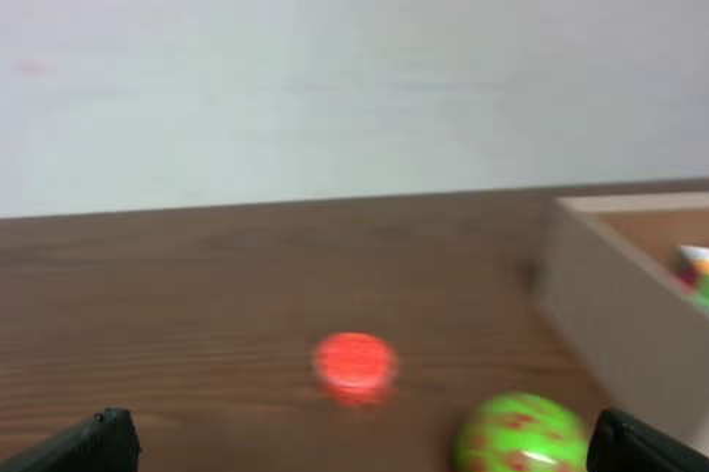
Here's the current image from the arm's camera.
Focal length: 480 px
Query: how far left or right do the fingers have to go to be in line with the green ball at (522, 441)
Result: Roughly 8.2 cm right for the green ball at (522, 441).
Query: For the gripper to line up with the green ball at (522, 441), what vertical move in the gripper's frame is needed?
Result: Approximately 10.8 cm down.
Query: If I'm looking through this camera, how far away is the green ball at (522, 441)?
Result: The camera is 23.3 cm from the green ball at (522, 441).
